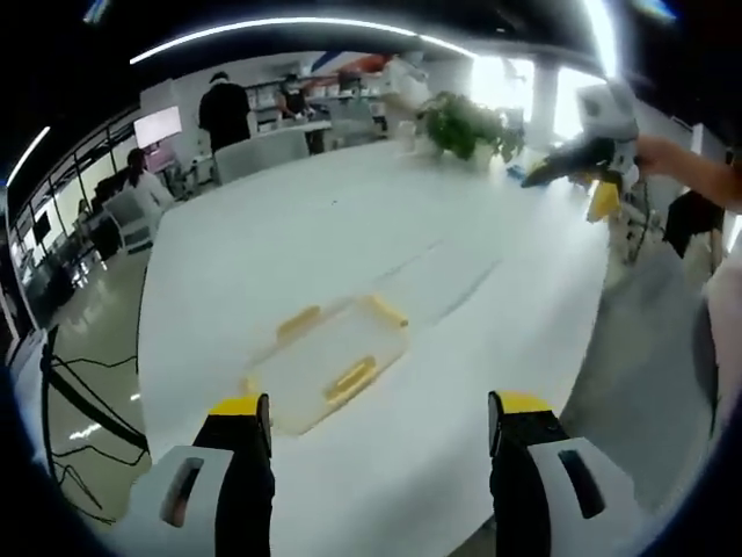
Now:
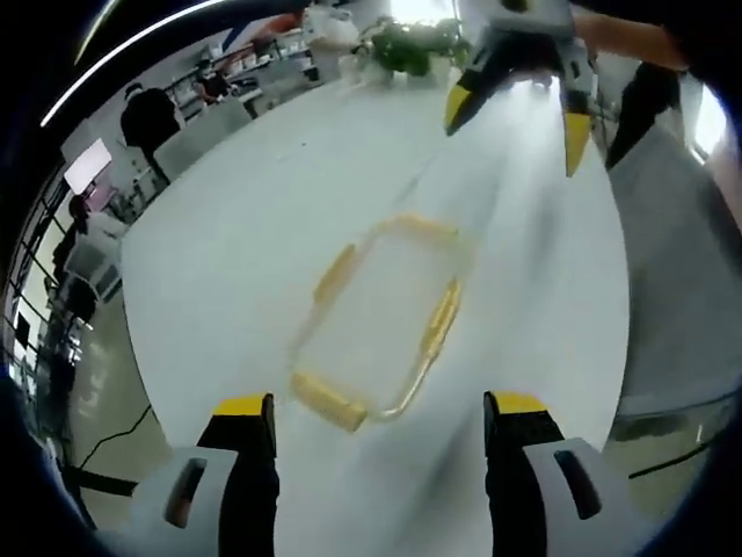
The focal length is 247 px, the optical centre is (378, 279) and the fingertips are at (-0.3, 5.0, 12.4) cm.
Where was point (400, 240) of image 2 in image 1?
[358, 315]
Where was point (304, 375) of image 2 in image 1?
[250, 382]
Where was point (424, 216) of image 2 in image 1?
[386, 302]
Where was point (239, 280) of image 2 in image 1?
[237, 298]
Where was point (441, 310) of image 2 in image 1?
[350, 376]
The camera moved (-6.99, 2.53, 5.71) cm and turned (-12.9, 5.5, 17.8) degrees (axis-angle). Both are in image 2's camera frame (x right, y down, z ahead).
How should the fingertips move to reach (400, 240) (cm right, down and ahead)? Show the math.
Match in image 1: (358, 315)
Lens distortion: small
With the camera's turn undone = (358, 315) rotated by (12.9, -5.5, -17.8) degrees = (338, 268)
Parallax in x = 338 - 400 = -62 px
Pixels from centre = 338 - 378 = -40 px
Depth = (focal length * move right - pixels from centre * move ahead) / parallax = (247 * (-6.99) - (-40) * 5.71) / (-62) = (-1726.53 - (-228.4)) / (-62) = -1498.13 / (-62) = 24.2 cm
Right of the camera = (x - centre x) * depth / focal length = (400 - 378) * 24.2 / 247 = 2.2 cm
Down from the camera = (y - centre y) * depth / focal length = (240 - 279) * 24.2 / 247 = -3.8 cm
Offset = (right, down, depth) - fingertips = (2.2, -3.8, 24.2) - (-0.3, 5.0, 12.4) = (2.5, -8.8, 11.8) cm
Between the fingers? no
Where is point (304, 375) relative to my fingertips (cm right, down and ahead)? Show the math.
Match in image 1: (250, 382)
Lens distortion: too large to triangulate
Depth: about 18.4 cm
Right of the camera: about -6.0 cm
Down from the camera: about 7.9 cm
Offset = (right, down, depth) - fingertips = (-6.0, 7.9, 18.4) - (-0.3, 5.0, 12.4) = (-5.7, 2.9, 6.0) cm
Between the fingers? no
